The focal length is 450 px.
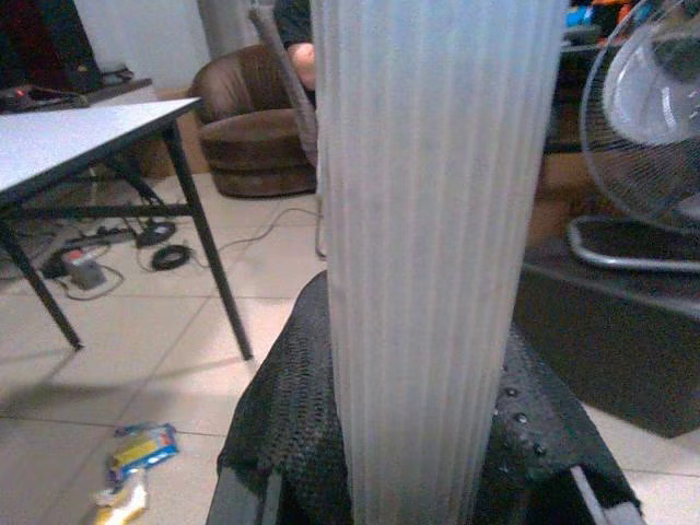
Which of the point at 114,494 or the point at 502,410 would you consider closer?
the point at 502,410

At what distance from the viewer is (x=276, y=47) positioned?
128.1 centimetres

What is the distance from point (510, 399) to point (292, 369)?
31 mm

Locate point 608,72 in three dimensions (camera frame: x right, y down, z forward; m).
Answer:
(0.441, -0.323, 0.760)

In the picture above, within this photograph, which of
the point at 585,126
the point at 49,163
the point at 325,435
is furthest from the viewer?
the point at 585,126

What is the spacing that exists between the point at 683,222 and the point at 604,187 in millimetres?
162

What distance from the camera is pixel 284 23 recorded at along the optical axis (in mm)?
1291

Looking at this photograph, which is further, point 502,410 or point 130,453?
point 130,453

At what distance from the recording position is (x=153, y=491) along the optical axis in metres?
0.89

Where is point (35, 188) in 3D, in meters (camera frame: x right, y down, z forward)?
(-0.445, -0.099, 0.613)

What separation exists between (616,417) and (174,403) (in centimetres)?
100.9

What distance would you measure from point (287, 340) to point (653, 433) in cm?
107.1

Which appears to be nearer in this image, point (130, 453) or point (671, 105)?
point (671, 105)

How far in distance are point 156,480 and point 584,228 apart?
3.505 ft

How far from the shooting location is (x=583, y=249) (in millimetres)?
893

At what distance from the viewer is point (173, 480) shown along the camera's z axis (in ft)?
2.98

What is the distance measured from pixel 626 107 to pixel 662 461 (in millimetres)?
663

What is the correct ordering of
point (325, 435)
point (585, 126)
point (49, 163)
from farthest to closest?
point (585, 126)
point (49, 163)
point (325, 435)

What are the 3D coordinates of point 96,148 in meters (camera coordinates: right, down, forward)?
(-0.413, -0.179, 0.706)

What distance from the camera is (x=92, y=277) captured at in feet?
5.26

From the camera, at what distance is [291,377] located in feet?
0.20

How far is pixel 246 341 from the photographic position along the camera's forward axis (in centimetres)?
116.8

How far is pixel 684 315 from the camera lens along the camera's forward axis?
754mm
